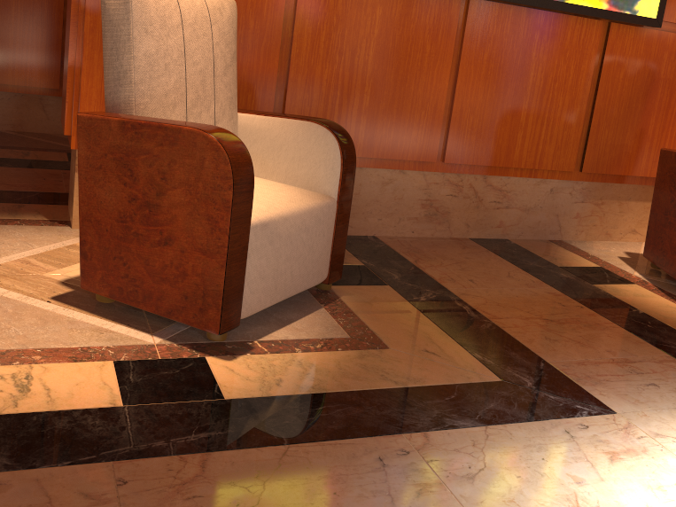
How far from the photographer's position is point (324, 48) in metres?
3.24

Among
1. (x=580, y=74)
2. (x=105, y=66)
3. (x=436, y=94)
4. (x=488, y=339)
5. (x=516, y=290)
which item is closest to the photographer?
(x=105, y=66)

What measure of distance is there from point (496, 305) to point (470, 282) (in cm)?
25

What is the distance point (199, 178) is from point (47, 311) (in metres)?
0.63

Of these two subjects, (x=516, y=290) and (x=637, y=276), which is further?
(x=637, y=276)

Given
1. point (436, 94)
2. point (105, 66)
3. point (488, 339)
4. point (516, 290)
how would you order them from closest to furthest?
point (105, 66), point (488, 339), point (516, 290), point (436, 94)

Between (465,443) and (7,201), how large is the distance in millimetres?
2394

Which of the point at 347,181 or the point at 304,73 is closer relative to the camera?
the point at 347,181

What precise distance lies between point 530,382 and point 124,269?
1.22m

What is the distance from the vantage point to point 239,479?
164 centimetres

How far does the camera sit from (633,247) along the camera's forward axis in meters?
4.08

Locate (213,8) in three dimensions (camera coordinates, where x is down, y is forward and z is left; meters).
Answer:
(-0.81, 2.58, 0.41)

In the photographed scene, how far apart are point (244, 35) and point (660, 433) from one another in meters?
2.10

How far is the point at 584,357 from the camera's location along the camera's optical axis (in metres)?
2.50

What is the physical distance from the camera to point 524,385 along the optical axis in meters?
2.24

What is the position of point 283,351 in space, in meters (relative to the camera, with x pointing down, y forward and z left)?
(0.28, 2.27, 0.15)

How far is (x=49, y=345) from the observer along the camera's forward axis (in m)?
2.13

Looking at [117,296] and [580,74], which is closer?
[117,296]

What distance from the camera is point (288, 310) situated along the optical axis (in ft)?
8.47

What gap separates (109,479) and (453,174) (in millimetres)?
2454

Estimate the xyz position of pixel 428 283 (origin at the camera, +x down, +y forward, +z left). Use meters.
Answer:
(0.11, 3.05, -0.35)

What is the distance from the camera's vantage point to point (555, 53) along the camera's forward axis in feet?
11.9

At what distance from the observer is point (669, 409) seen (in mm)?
2201
